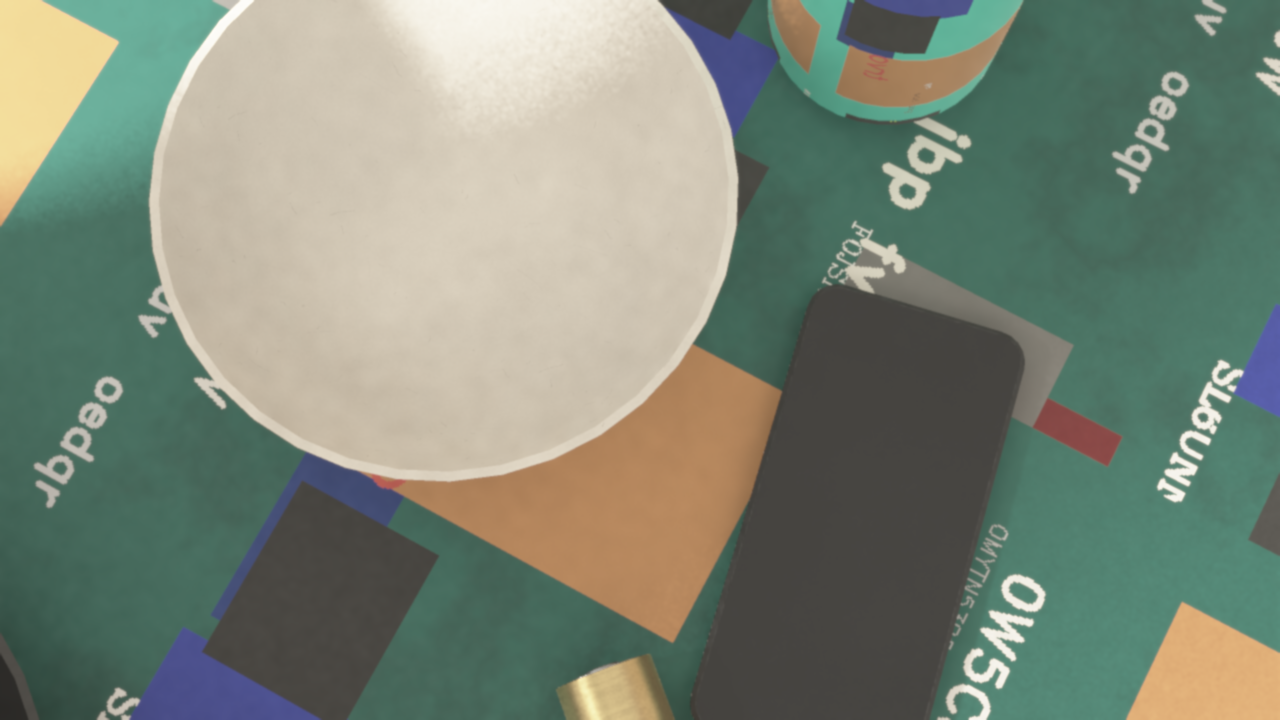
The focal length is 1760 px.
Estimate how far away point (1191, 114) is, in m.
0.635
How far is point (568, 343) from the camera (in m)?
0.609
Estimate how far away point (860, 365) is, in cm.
60.8
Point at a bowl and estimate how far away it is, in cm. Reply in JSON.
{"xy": [443, 222], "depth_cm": 62.3}
